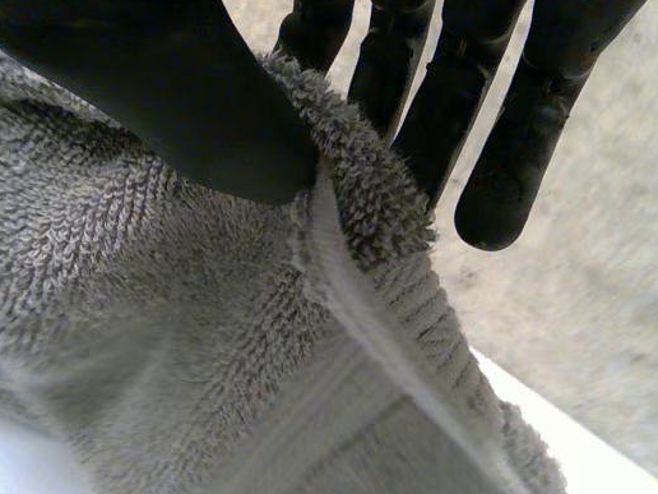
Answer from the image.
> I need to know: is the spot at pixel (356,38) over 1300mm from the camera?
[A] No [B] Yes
[A] No
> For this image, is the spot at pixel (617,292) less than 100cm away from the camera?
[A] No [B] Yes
[B] Yes
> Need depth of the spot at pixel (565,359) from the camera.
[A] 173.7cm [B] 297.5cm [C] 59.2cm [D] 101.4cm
[C] 59.2cm
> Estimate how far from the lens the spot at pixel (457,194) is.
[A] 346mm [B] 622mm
[B] 622mm
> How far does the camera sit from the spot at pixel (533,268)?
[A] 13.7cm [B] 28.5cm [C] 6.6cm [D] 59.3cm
[D] 59.3cm
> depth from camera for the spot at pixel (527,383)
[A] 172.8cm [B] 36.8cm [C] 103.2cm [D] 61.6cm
[D] 61.6cm
